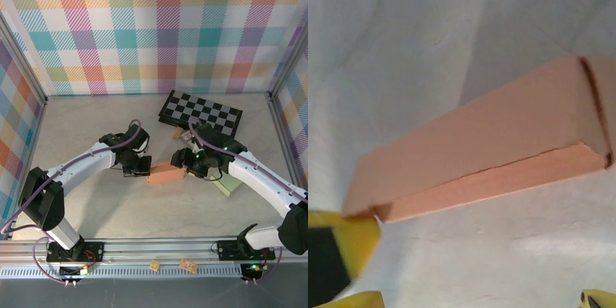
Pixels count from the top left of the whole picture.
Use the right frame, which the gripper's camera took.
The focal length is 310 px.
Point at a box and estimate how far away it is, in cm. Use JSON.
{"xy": [487, 134], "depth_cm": 12.8}
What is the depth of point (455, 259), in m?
0.321
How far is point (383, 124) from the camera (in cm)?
32.6
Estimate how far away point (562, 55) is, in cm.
20.7
